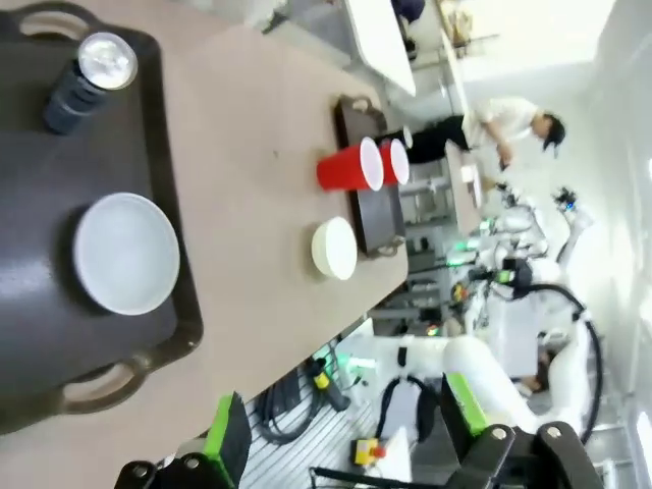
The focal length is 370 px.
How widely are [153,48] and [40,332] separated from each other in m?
0.343

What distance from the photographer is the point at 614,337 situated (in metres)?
4.032

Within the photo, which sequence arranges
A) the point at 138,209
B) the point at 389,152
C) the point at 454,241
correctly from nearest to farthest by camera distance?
the point at 138,209
the point at 389,152
the point at 454,241

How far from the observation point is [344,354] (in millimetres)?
1030

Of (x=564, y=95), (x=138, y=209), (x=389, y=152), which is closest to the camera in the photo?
(x=138, y=209)

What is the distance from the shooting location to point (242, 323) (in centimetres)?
53.5

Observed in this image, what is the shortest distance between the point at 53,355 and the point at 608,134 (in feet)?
18.705

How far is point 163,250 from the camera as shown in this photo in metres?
0.376

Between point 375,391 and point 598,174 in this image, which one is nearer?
point 375,391

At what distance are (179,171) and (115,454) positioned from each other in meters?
0.357

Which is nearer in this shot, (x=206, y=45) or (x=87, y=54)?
(x=87, y=54)

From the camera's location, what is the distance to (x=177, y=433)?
40.8 cm

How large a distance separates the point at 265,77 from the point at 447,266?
2395 mm

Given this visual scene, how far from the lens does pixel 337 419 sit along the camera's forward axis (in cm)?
97.8

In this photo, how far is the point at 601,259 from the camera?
423.8 centimetres

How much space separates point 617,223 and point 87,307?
5639 mm

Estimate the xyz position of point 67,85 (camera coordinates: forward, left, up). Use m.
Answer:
(0.230, 0.203, 0.136)

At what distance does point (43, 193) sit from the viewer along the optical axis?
28.2 cm

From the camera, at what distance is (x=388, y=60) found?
1346 millimetres

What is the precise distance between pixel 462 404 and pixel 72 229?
0.361 metres

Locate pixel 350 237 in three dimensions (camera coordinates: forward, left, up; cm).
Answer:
(76.8, -6.9, 3.1)

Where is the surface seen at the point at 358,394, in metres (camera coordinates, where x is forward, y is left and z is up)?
(1.048, -0.121, -0.426)
